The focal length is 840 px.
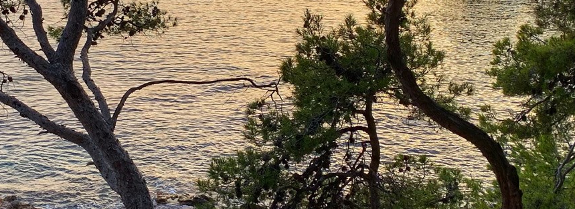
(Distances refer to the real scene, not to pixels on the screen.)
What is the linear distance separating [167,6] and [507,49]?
37.6 metres

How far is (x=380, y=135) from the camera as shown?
89.6 ft

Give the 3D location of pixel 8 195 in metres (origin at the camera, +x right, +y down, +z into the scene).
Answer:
(-8.11, 2.66, 23.66)

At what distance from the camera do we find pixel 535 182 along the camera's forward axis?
14043mm

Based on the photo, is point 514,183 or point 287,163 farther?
point 287,163

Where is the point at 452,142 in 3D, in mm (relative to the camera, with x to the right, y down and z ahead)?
(5334, 1260, 28219)

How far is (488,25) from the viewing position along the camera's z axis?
148 ft

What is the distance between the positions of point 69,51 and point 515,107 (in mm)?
23785

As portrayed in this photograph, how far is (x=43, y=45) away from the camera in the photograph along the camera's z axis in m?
8.73

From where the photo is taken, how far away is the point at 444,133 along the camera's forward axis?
1167 inches

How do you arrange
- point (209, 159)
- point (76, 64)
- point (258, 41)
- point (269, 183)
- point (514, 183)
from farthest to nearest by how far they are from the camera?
point (258, 41)
point (76, 64)
point (209, 159)
point (269, 183)
point (514, 183)

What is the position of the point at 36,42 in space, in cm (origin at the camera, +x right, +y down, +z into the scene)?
(-895, -224, 2928)

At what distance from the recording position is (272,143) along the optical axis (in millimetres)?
10312

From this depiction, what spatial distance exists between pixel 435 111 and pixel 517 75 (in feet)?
23.8

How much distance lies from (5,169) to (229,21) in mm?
23186

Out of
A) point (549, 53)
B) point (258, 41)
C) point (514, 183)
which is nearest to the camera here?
point (514, 183)

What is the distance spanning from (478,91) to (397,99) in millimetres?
24149

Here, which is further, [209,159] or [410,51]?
[209,159]

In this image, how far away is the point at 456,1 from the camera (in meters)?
53.3

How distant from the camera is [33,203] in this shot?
23.7 metres

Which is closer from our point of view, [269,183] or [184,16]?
[269,183]

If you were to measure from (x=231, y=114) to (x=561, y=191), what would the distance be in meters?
20.6

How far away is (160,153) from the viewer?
27.9 m
